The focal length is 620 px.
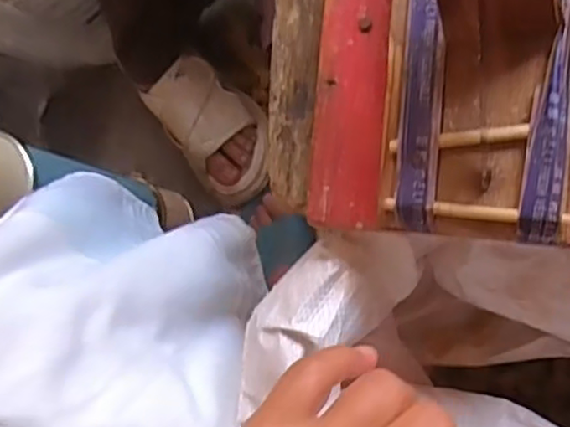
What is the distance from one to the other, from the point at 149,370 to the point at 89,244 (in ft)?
0.35

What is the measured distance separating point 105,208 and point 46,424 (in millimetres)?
175

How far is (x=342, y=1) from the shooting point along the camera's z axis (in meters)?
0.32

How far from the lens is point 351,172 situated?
1.015 feet

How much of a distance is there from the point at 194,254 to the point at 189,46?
412 mm

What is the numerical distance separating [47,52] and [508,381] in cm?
62.4

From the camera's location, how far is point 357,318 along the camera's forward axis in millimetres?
329

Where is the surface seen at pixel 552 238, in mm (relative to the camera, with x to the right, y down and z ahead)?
(115, 10, 251)

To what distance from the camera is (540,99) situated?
25.5 centimetres

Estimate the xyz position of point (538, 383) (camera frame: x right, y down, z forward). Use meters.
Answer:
(0.219, 0.146, 0.491)

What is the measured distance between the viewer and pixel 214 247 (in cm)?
42.5

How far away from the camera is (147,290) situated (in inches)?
14.84

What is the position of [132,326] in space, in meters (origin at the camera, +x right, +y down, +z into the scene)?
(-0.081, 0.065, 0.362)

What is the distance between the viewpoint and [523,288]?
1.175 feet

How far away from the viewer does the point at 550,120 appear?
0.826ft

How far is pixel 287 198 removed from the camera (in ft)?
1.09
